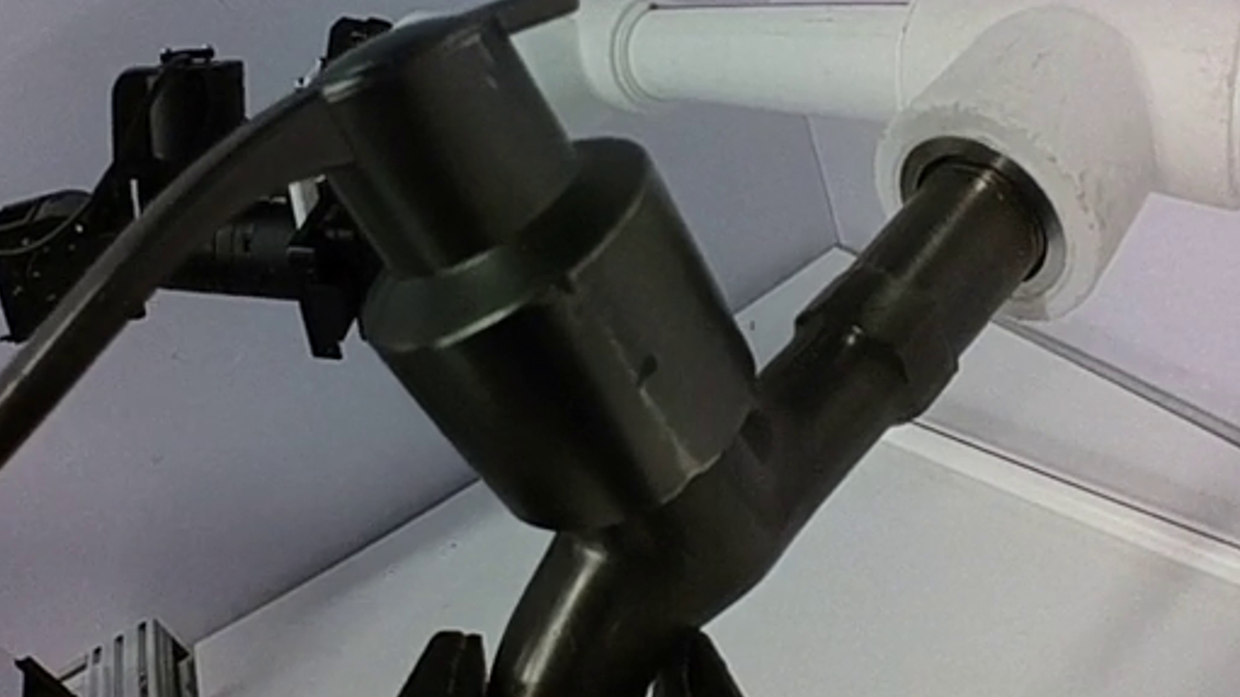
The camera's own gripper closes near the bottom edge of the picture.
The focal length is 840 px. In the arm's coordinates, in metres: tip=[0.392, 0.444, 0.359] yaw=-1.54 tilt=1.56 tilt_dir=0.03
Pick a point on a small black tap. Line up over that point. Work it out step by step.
Small black tap: pixel (627, 389)
Going straight down, the gripper lands at: (577, 670)
Gap right in the image ≈ 0.022 m
Gap up in the image ≈ -0.005 m (measured parallel to the ground, though from here the point appears above the landing spot)
Image right, in the arm's axes = (cos(yaw), sin(yaw)) = (cos(-1.54), sin(-1.54)) = (0.031, -1.000)
Image up, in the arm's axes = (-sin(yaw), cos(yaw)) = (1.000, 0.031)
Move = gap right × image right + gap up × image up = 0.022 × (0.031, -1.000) + (-0.005) × (1.000, 0.031) = (-0.004, -0.022) m
New position = tip + move = (0.392, 0.444) + (-0.004, -0.022) = (0.388, 0.422) m
Distance to move = √((-0.004)² + (-0.022)²) = 0.022 m
Lined up before moving (within 0.02 m)? 0.022 ≥ 0.02, so no
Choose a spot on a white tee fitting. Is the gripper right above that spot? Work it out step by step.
White tee fitting: pixel (1061, 137)
Going straight down, the gripper lands at: (577, 670)
Gap right in the image ≈ 0.079 m
Gap up in the image ≈ 0.031 m
Image right, in the arm's axes = (cos(yaw), sin(yaw)) = (cos(-1.54), sin(-1.54)) = (0.031, -1.000)
Image up, in the arm's axes = (-sin(yaw), cos(yaw)) = (1.000, 0.031)
Move = gap right × image right + gap up × image up = 0.079 × (0.031, -1.000) + 0.031 × (1.000, 0.031) = (0.033, -0.078) m
New position = tip + move = (0.392, 0.444) + (0.033, -0.078) = (0.425, 0.366) m
Distance to move = √(0.033² + (-0.078)²) = 0.085 m
Lined up (within 0.02 m)? 0.085 ≥ 0.02, so no
